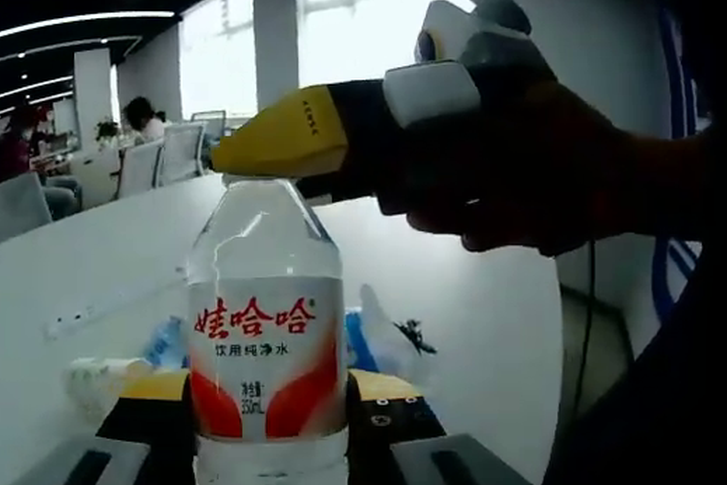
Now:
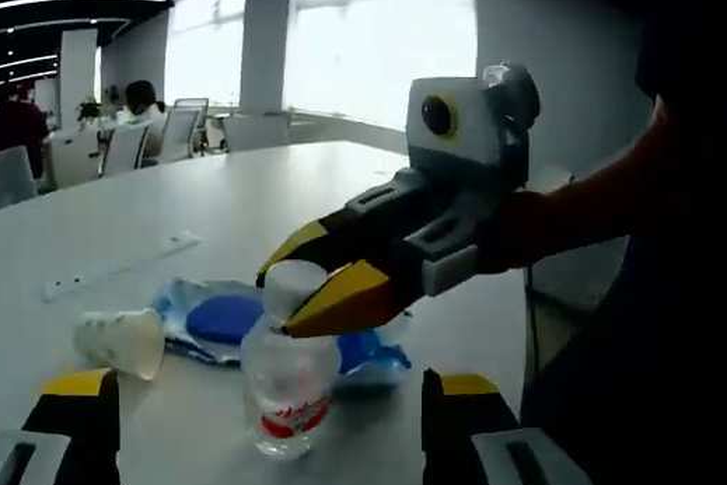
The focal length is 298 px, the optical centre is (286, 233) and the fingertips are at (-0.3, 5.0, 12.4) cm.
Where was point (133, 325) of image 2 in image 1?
[118, 376]
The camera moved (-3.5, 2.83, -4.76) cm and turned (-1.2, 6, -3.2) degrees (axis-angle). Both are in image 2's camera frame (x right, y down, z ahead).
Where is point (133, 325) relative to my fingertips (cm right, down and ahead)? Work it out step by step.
In image 1: (118, 376)
Lens distortion: too large to triangulate
Estimated depth ≈ 25.0 cm
Right of the camera ≈ -14.7 cm
Down from the camera ≈ 8.8 cm
From the fingertips = (right, down, depth) − fingertips = (-14.7, 8.8, 25.0) − (-0.3, 5.0, 12.4) = (-14.4, 3.8, 12.6) cm
Between the fingers? no
